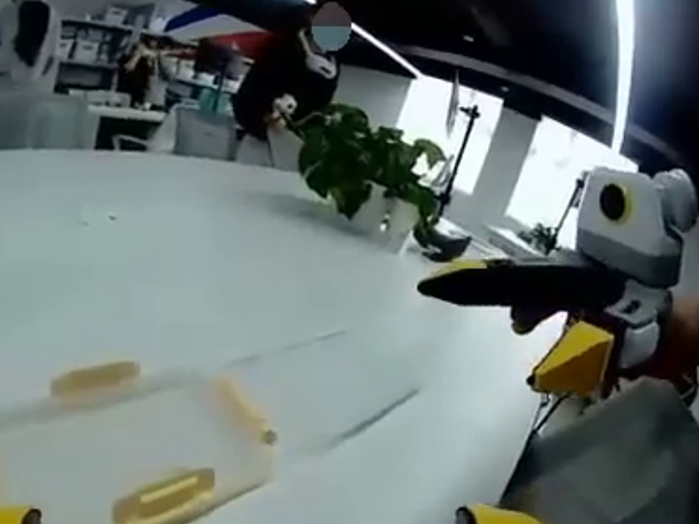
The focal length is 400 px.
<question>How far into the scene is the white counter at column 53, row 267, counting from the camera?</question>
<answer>Somewhere near 34 centimetres.</answer>
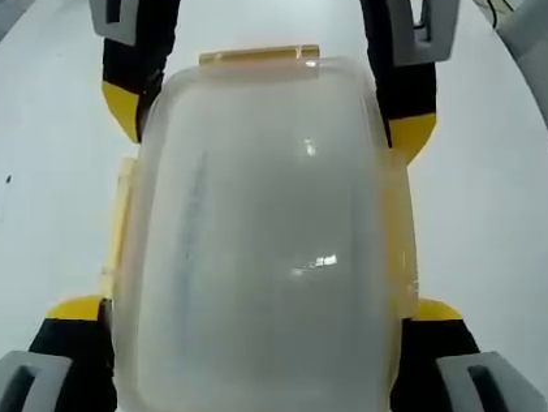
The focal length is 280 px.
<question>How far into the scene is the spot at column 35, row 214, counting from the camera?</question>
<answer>Somewhere near 20 centimetres.</answer>
